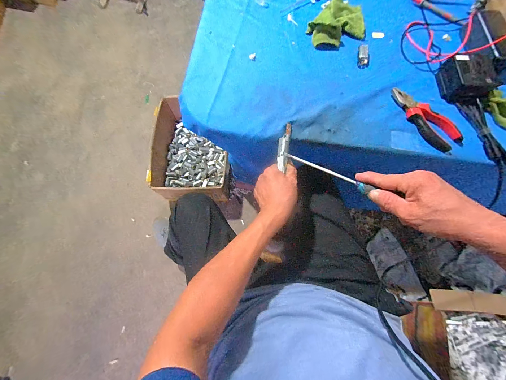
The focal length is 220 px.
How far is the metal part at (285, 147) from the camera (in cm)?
41.8
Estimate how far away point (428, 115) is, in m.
0.42
